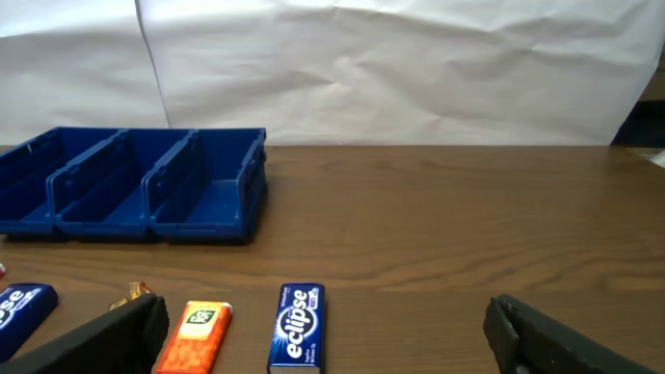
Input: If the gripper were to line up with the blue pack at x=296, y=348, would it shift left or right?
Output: It's left for the blue pack at x=296, y=348.
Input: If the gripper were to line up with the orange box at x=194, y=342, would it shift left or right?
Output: It's left for the orange box at x=194, y=342.
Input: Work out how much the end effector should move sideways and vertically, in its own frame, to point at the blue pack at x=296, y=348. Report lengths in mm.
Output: The alignment correction needed for the blue pack at x=296, y=348 in the tool frame is 26 millimetres to the left and 142 millimetres down.
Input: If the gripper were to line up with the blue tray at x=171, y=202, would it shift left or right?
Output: It's left for the blue tray at x=171, y=202.
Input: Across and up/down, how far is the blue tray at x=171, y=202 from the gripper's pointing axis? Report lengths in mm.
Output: To line the gripper up with the blue tray at x=171, y=202 in its own frame, it should move 185 millimetres to the left and 120 millimetres down.
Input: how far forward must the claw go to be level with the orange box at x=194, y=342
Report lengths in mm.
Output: 98 millimetres.
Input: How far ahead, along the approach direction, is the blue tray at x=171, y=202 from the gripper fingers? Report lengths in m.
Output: 0.255 metres from the fingertips.
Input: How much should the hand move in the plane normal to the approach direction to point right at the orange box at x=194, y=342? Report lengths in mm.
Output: The gripper should go 106 millimetres to the left and 151 millimetres down.
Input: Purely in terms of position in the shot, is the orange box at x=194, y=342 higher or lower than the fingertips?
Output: In the shot, the orange box at x=194, y=342 appears lower than the fingertips.
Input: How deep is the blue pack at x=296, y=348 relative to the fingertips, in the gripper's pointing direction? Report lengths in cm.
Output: Looks like 8.7 centimetres.
